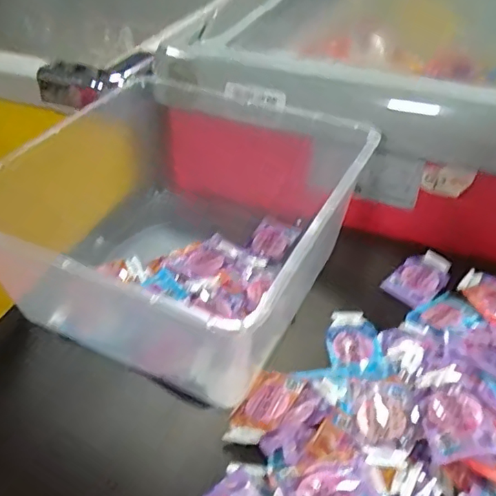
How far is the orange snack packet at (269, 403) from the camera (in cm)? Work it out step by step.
Opposite edges: (287, 373), (237, 444)
Real size ≈ 7.2 cm
Size in the image = √((287 − 237)² + (444 − 373)²) = 87 px
Focal length ≈ 530 px
Depth = focal length × real size ÷ size in the image = 530 × 7.2 ÷ 87 = 43.9 cm
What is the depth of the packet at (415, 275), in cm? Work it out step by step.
Opposite edges: (396, 299), (442, 256)
Real size ≈ 6.7 cm
Size in the image = √((442 − 396)² + (299 − 256)²) = 63 px
Depth = focal length × real size ÷ size in the image = 530 × 6.7 ÷ 63 = 56.4 cm
